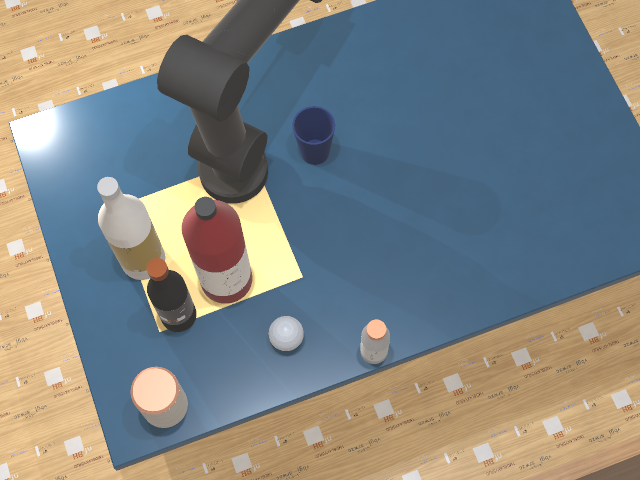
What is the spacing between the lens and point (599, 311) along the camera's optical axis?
252.3 centimetres

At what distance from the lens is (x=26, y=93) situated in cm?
275.8

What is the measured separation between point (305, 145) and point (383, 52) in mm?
284

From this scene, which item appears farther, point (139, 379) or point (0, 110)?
point (0, 110)

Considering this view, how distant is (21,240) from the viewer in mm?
2612

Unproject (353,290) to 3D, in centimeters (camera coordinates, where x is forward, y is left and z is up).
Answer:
(181.0, -5.6, -8.4)

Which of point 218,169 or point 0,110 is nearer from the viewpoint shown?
point 218,169

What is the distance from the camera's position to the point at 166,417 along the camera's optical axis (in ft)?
5.467

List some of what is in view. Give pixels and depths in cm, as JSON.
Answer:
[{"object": "cup", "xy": [314, 131], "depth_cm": 188.6}]

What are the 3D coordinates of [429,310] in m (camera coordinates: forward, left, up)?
(1.796, -0.182, -0.117)

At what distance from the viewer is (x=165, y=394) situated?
1.639 m

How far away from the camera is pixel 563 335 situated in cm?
250.3

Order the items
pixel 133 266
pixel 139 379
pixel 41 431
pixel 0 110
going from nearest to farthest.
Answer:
pixel 139 379 < pixel 133 266 < pixel 41 431 < pixel 0 110

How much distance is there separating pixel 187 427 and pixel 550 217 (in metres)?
0.705

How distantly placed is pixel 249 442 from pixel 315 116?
0.895m

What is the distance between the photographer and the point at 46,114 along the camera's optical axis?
1940 millimetres

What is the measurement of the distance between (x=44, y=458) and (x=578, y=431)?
1196 millimetres

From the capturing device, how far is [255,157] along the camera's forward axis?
1.787 metres
